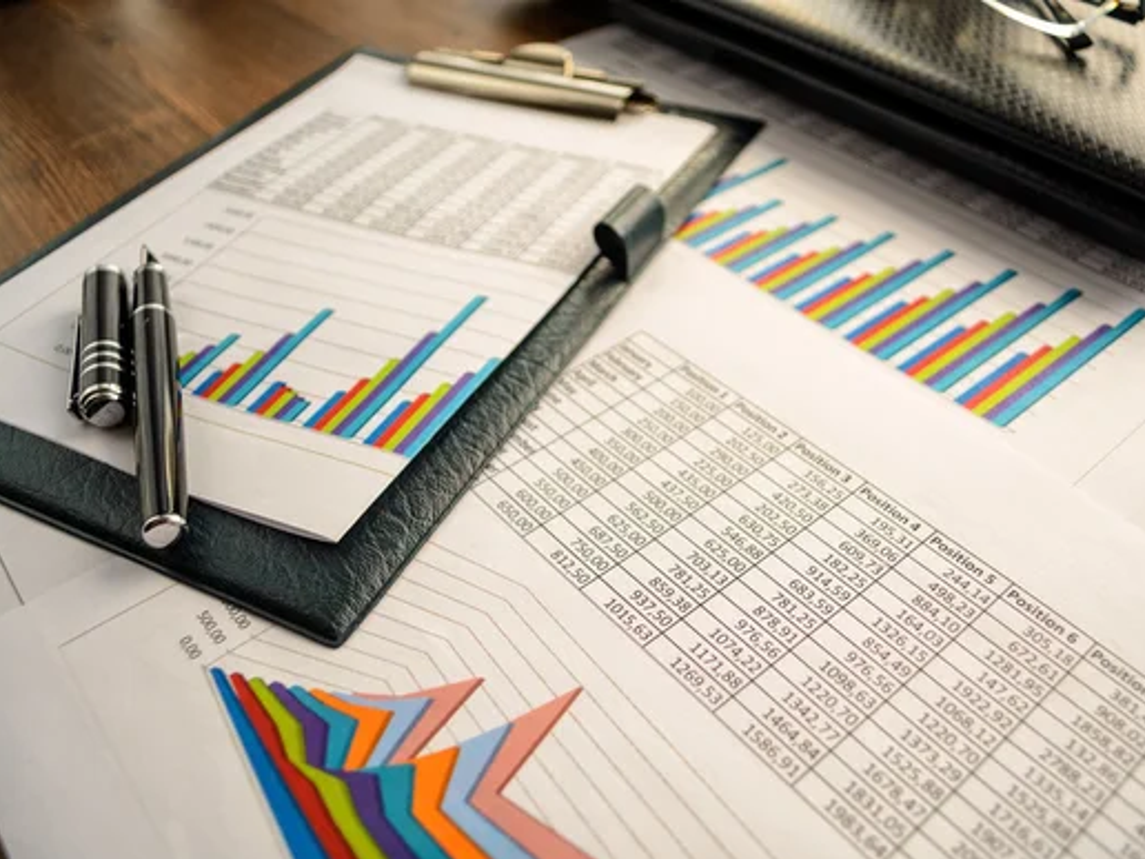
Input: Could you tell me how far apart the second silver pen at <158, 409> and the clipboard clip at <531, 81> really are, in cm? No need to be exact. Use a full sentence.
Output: In the real scene, the second silver pen at <158, 409> and the clipboard clip at <531, 81> are separated by 24cm, point to point.
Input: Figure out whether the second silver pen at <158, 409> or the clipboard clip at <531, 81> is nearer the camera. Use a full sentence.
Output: Looking at the clipboard clip at <531, 81> and the second silver pen at <158, 409>, what sits nearer the lens is the second silver pen.
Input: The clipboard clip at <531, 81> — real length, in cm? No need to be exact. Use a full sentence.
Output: The physical length of the clipboard clip at <531, 81> comes to roughly 11cm.
